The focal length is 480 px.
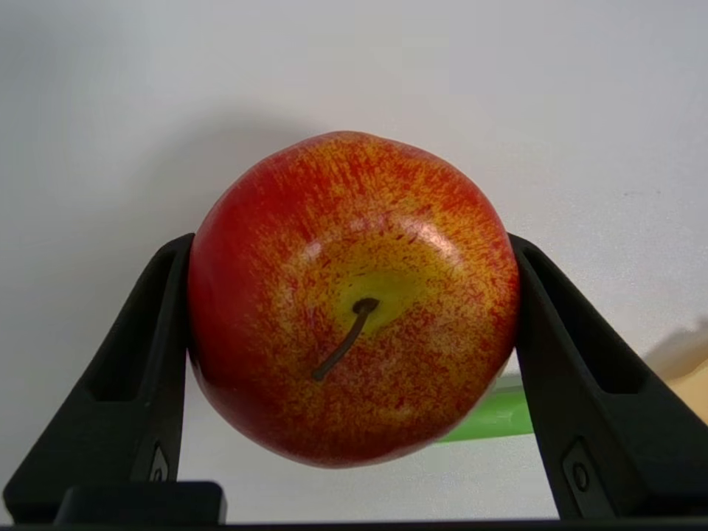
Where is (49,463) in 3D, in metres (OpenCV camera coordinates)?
(-0.041, 0.027, 0.061)

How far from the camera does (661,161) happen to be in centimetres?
17.2

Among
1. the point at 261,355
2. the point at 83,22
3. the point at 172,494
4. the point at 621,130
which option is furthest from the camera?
the point at 621,130

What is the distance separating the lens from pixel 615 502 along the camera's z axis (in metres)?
0.071

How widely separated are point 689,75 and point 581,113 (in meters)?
0.040

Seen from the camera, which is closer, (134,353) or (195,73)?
(134,353)

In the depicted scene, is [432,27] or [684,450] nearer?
[684,450]

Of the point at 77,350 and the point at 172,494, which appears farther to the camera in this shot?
the point at 77,350

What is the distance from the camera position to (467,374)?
0.310ft

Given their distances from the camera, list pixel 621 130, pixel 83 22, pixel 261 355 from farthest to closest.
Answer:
pixel 621 130
pixel 83 22
pixel 261 355

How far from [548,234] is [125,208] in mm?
142

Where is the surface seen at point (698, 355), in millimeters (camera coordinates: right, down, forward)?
(120, 32, 176)

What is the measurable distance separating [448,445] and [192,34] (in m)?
0.162

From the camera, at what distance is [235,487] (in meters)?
0.161

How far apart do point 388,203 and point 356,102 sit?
80mm

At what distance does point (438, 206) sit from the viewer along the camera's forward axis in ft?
0.299

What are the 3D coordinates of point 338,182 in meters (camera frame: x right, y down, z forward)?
(-0.003, -0.015, 0.088)

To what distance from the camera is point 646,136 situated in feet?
0.560

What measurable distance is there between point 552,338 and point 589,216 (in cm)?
9.6

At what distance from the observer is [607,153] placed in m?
0.169

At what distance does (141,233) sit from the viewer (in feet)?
0.490

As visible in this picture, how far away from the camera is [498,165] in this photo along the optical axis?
164 mm

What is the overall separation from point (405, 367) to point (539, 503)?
0.409 ft
